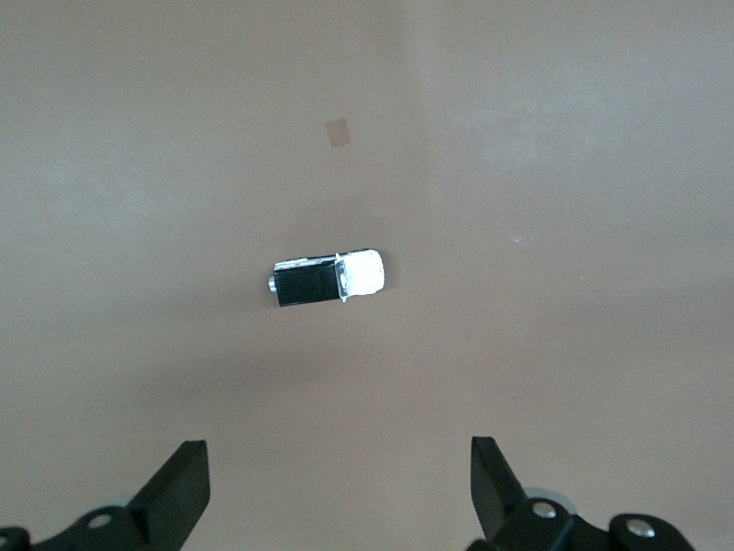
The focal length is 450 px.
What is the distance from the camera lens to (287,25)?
490 mm

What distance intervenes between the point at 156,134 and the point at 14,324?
30.8 cm

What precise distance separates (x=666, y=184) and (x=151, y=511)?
1.933 feet

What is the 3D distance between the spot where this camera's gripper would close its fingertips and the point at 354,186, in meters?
0.397

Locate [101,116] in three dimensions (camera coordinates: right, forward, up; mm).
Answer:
(-313, 512, 191)

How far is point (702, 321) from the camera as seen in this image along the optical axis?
53.9cm

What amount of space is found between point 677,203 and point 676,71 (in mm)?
145

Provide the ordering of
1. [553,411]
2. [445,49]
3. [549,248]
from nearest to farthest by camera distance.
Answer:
[445,49]
[549,248]
[553,411]

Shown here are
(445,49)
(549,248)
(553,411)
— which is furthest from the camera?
(553,411)

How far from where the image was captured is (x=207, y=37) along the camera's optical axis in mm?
494

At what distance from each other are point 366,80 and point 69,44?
13.32 inches

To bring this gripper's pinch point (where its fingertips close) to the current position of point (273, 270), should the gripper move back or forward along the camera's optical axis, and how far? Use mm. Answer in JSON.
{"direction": "forward", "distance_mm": 343}

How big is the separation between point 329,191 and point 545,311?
29.9 cm

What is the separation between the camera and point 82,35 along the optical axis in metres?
0.496

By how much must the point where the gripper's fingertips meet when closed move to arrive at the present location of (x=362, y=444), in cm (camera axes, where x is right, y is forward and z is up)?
(0.0, 41.8, -15.3)

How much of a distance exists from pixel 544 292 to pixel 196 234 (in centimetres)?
42.7

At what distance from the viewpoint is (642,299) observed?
0.537 meters

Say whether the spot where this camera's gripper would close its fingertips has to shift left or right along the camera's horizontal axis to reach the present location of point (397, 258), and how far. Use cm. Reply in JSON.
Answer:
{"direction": "right", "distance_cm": 4.3}

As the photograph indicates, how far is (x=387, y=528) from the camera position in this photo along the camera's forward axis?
605 mm

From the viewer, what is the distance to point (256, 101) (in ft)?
1.659

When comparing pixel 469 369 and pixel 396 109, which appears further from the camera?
pixel 469 369

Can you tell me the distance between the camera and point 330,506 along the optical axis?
60.0 centimetres

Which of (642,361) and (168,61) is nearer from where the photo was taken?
(168,61)

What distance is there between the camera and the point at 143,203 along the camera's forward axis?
1.740 feet

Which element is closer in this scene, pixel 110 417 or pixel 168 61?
pixel 168 61

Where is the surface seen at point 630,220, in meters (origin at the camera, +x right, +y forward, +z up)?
(0.306, 0.520, 0.070)

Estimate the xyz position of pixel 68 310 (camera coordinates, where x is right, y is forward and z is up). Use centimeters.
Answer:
(-38.2, 55.6, -3.8)
